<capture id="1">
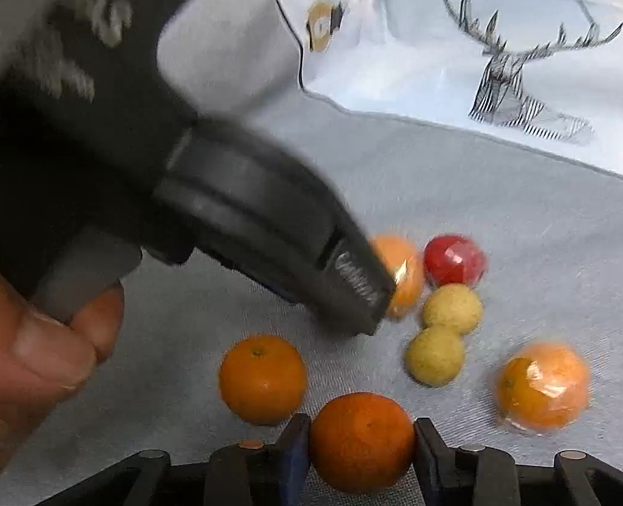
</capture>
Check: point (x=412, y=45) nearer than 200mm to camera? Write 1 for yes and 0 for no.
0
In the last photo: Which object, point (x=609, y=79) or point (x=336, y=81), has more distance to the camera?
point (x=336, y=81)
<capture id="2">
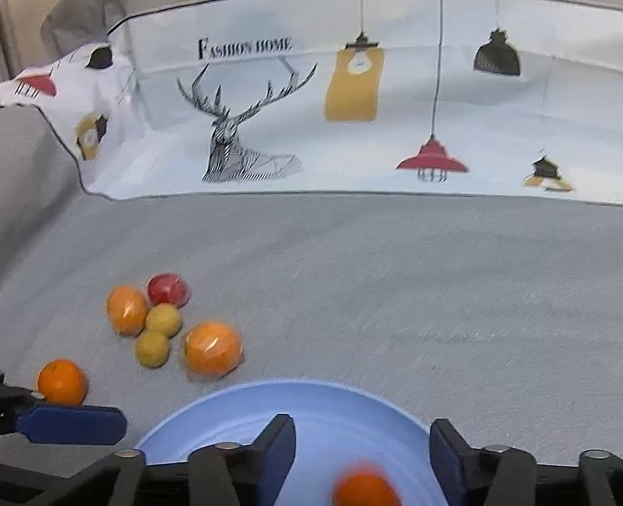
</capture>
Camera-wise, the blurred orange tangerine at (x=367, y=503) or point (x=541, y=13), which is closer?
blurred orange tangerine at (x=367, y=503)
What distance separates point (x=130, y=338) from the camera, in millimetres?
341
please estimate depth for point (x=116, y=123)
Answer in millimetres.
595
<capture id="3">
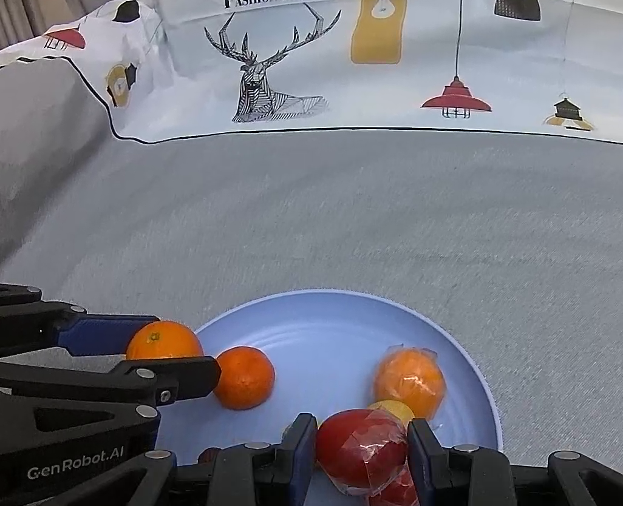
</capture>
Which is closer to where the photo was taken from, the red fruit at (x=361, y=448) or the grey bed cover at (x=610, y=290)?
red fruit
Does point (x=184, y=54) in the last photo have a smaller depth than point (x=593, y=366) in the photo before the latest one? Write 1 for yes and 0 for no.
0
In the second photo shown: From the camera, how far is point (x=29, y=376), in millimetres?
308
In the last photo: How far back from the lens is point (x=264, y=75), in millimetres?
568
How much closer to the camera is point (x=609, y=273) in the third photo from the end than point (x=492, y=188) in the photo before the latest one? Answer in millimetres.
233
